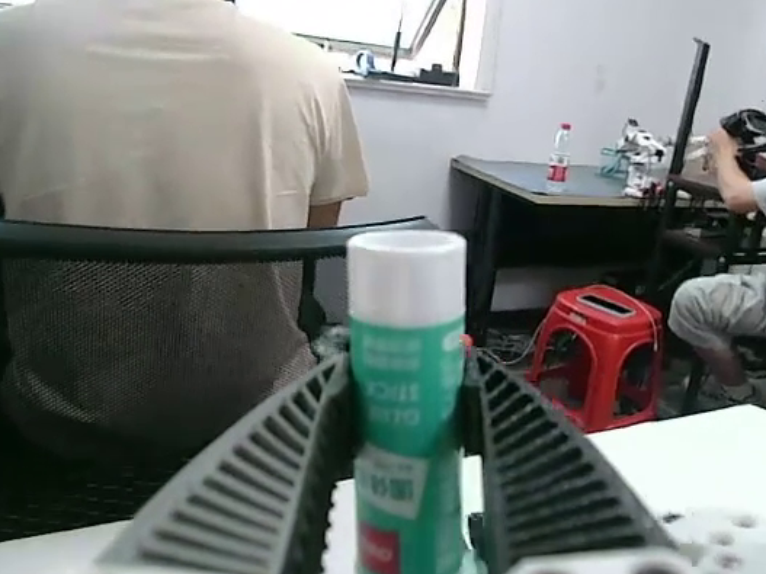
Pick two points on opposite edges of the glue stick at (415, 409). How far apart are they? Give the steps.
True size ~ 1.7 cm
Edges: (361, 409), (457, 409)
Size in pixels = 457 - 361 = 96 px
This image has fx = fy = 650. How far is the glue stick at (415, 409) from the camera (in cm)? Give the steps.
Distance from the camera = focal length * true size / size in pixels = 650 * 1.7 / 96 = 11.5 cm
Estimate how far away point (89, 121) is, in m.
0.609
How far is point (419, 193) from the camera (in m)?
2.338
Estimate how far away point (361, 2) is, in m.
2.146
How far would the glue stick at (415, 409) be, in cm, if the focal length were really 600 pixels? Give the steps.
Distance from the camera = focal length * true size / size in pixels = 600 * 1.7 / 96 = 10.6 cm
